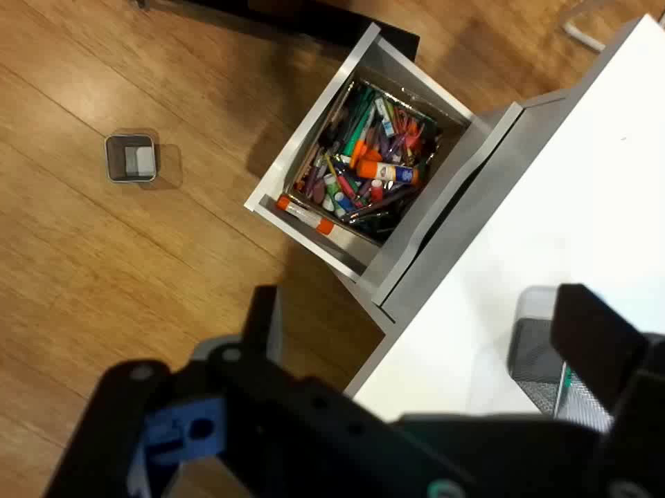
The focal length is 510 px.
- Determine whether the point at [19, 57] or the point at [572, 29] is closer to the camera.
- The point at [19, 57].
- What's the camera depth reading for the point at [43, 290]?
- ~45.5 in.
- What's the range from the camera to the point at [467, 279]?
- ~21.1 in.
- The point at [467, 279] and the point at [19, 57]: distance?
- ~42.0 in.
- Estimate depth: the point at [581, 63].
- ~50.0 in.
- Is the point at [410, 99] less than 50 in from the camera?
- Yep.
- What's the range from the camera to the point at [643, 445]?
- ~3.2 in.
